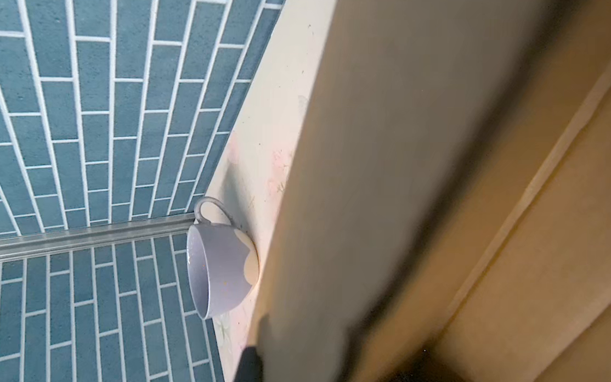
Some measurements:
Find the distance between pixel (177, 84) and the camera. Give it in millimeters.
approximately 484 mm
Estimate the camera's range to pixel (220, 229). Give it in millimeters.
approximately 494 mm
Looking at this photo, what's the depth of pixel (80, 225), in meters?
approximately 0.736 m
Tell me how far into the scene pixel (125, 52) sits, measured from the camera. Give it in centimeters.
approximately 40.7 cm
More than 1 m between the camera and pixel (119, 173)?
no
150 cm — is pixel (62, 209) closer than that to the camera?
yes
